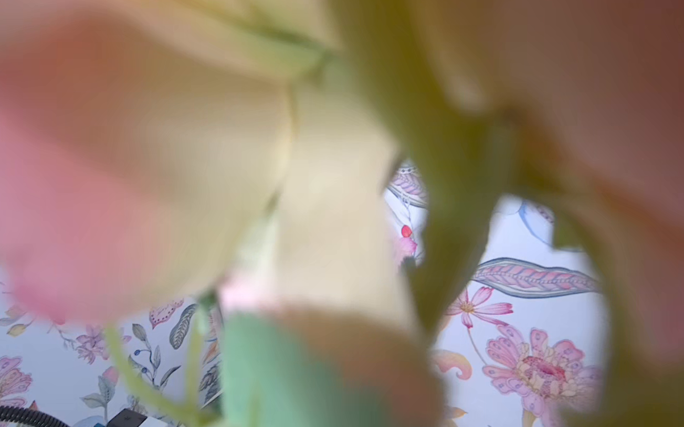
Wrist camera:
Along the camera's viewing axis, point (538, 415) is 51 cm out.
Point (3, 278) lies at roughly 58 cm from the camera.
The photo places point (141, 353) at a depth of 78 cm.
Of point (54, 403) and point (556, 334), the one sitting further away is point (54, 403).
Seen from the camera, point (80, 410) lies at a depth of 70 cm.
